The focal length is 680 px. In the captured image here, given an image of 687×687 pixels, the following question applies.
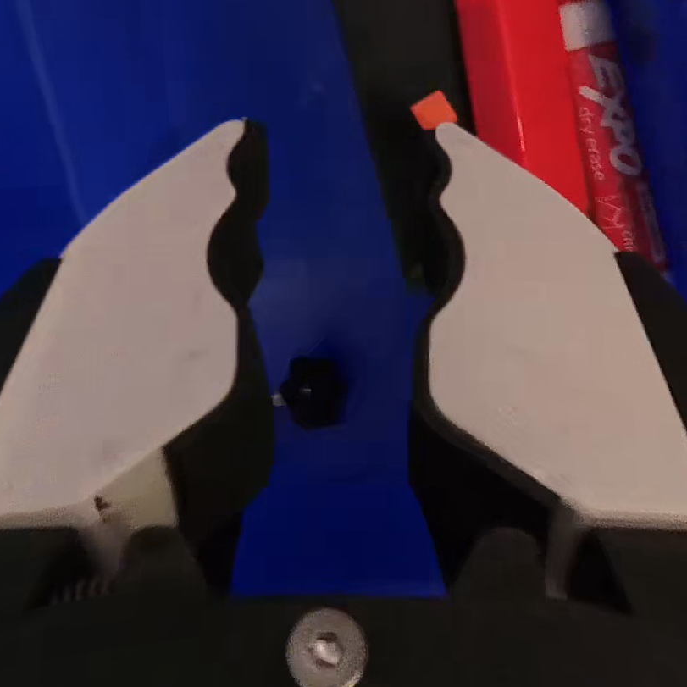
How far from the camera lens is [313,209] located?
0.721ft

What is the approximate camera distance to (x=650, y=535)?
67 millimetres

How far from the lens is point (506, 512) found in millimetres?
73

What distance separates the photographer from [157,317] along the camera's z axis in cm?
8.5

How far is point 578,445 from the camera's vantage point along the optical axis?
0.073 m

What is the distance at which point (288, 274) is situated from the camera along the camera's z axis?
0.230 meters
